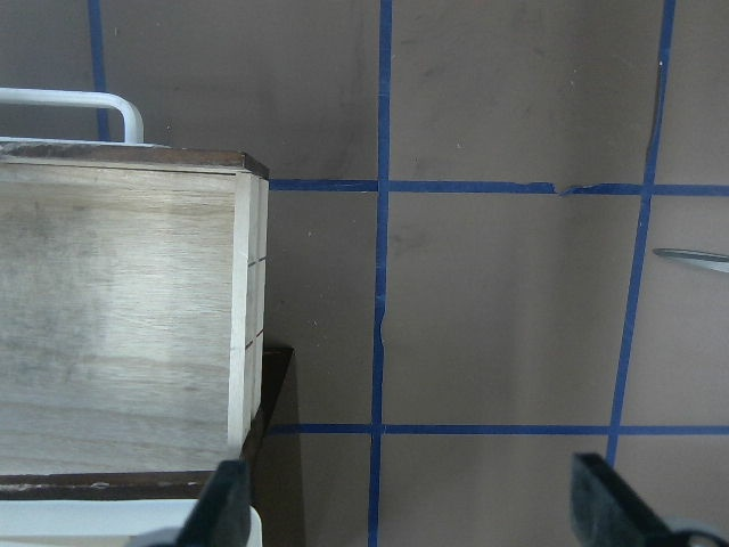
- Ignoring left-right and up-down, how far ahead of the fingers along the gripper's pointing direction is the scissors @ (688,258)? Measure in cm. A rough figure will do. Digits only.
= 34
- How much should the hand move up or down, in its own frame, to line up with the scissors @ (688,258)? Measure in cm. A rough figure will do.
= up by 4
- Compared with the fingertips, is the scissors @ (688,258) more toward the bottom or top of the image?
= top
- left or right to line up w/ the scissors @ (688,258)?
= right
